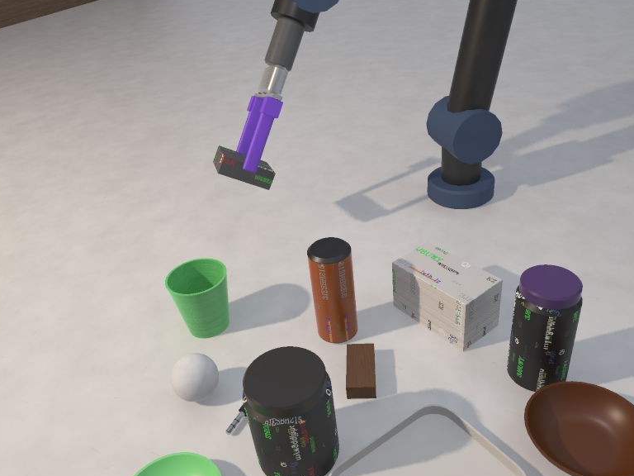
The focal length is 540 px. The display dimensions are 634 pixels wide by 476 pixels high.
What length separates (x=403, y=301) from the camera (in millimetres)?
725

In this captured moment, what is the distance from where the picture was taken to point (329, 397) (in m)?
0.506

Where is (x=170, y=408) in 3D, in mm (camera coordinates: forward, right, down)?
(639, -172, 200)

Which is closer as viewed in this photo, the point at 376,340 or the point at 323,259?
the point at 323,259

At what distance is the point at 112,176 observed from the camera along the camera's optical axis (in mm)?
1214

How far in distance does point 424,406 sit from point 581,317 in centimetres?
26.1

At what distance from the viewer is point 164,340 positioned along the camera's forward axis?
740 mm

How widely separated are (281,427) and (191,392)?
0.170 metres

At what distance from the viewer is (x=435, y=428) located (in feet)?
1.884

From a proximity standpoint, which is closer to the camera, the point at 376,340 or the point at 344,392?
the point at 344,392

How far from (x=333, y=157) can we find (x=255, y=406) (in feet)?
2.523

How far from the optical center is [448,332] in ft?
2.206

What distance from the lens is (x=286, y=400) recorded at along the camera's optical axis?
0.482m

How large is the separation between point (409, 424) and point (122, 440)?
12.52 inches

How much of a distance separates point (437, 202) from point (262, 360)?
54.0 centimetres

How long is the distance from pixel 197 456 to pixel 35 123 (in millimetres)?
1363

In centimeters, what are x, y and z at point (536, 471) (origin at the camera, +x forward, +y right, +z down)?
(52.5, 21.2, 22.6)

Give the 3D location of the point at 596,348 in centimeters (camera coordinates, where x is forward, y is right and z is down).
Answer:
(64.8, 33.4, 13.2)

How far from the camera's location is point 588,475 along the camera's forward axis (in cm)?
50.8

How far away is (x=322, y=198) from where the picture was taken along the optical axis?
102.8 centimetres
